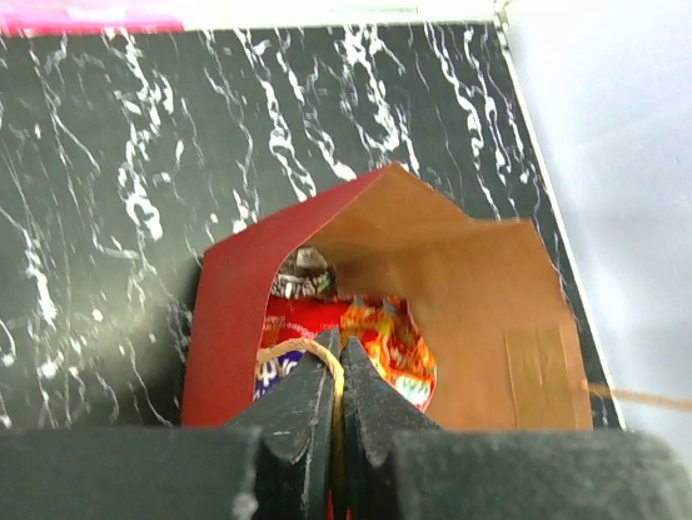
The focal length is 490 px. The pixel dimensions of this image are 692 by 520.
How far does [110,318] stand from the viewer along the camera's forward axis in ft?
1.37

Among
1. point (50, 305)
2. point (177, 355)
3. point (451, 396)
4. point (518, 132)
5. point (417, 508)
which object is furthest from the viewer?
point (518, 132)

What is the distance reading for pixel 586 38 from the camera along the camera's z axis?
0.67 m

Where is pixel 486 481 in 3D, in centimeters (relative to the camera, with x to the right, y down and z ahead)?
(0.9, 1.4, 3.1)

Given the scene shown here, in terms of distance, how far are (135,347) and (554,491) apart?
17.46 inches

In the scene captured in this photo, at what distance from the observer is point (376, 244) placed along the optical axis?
15.20 inches

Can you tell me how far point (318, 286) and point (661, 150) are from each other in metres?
0.48

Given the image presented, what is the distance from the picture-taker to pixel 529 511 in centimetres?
2.9

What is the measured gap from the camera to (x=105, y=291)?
421mm

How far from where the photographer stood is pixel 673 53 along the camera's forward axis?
0.58m

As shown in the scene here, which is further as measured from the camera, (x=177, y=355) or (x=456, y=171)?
(x=456, y=171)

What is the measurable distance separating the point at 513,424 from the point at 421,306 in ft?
0.36

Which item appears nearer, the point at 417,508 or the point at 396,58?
the point at 417,508

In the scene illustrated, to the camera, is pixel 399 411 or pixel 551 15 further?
pixel 551 15

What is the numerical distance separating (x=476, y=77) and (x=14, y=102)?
0.54m

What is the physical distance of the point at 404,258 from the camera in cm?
38.5

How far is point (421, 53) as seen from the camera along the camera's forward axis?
638 millimetres

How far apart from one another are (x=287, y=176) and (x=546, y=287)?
298 mm

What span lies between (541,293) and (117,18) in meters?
0.45

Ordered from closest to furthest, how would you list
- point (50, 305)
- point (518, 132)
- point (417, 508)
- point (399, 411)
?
1. point (417, 508)
2. point (399, 411)
3. point (50, 305)
4. point (518, 132)

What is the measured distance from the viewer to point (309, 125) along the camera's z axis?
54.4 centimetres

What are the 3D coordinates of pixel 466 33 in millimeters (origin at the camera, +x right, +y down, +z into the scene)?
(166, -312, 684)

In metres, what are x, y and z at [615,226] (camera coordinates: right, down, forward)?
(0.373, -0.047, 0.678)
